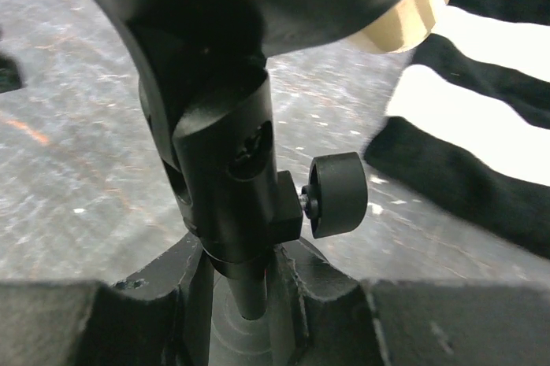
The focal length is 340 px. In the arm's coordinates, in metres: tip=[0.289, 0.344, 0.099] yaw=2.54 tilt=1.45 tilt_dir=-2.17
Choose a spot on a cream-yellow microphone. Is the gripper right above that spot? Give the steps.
Cream-yellow microphone: pixel (399, 30)
Spot straight below the gripper: (246, 278)
Gap right in the image ≈ 0.047 m
Gap up in the image ≈ 0.020 m
Image right, in the arm's axes = (cos(yaw), sin(yaw)) = (cos(2.54), sin(2.54)) = (-0.824, 0.566)
Image up, in the arm's axes = (-sin(yaw), cos(yaw)) = (-0.566, -0.824)
Move = gap right * image right + gap up * image up = 0.047 * (-0.824, 0.566) + 0.020 * (-0.566, -0.824) = (-0.050, 0.010) m
Target = tip + move = (0.289, 0.344) + (-0.050, 0.010) = (0.239, 0.354) m
Distance to move = sqrt((-0.050)^2 + 0.010^2) = 0.051 m
Lined up (within 0.02 m)? 0.051 >= 0.02, so no
